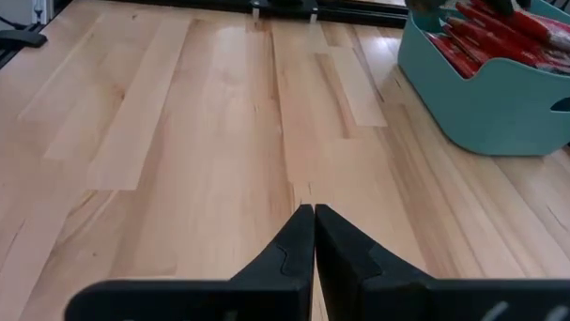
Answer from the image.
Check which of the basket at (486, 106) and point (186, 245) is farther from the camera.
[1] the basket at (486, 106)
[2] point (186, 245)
1
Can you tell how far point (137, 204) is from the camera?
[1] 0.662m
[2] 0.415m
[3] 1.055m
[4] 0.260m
4
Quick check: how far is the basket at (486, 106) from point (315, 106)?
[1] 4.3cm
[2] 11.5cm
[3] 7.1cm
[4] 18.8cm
4
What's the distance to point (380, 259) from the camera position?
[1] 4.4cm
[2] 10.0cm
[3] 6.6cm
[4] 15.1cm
3
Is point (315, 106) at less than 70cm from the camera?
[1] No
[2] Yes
2
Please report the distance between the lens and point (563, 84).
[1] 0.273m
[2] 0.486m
1
